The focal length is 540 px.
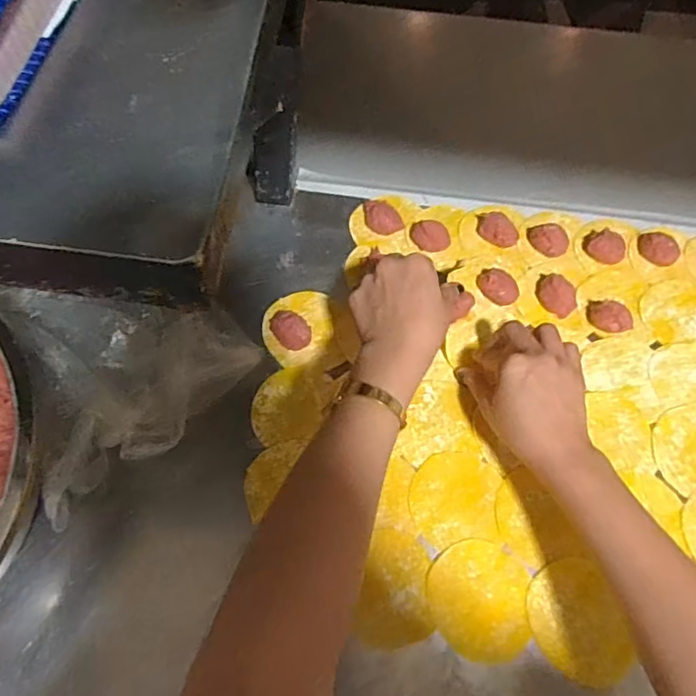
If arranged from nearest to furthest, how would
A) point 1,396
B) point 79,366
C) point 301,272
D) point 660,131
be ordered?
point 1,396 < point 79,366 < point 301,272 < point 660,131

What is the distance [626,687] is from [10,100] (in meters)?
0.533

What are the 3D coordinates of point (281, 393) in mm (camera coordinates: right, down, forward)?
(-60, 40, 483)

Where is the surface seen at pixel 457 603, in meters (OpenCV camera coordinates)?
(0.082, 0.195, 0.432)

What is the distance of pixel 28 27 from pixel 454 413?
41.0cm

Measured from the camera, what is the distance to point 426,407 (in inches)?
19.40

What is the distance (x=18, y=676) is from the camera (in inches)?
15.33

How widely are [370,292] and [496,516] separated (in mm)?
213

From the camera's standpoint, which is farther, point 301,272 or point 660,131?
point 660,131

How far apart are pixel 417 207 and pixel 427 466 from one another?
0.273 meters

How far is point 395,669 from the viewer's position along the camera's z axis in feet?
1.339

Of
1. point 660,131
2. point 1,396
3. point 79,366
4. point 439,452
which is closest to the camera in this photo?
point 1,396

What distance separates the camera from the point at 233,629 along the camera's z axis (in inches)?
10.54

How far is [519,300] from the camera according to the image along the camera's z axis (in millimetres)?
545

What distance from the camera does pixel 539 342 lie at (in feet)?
1.488

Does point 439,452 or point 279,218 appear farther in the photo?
point 279,218

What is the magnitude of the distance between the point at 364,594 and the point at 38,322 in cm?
33.6

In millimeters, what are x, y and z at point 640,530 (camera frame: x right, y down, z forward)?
(186, 116, 372)

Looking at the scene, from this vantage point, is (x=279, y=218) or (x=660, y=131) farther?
(x=660, y=131)

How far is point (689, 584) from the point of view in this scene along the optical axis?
1.143 feet

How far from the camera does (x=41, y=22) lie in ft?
0.704

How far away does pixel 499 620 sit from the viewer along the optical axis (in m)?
0.429

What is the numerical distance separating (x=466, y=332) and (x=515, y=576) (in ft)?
0.680
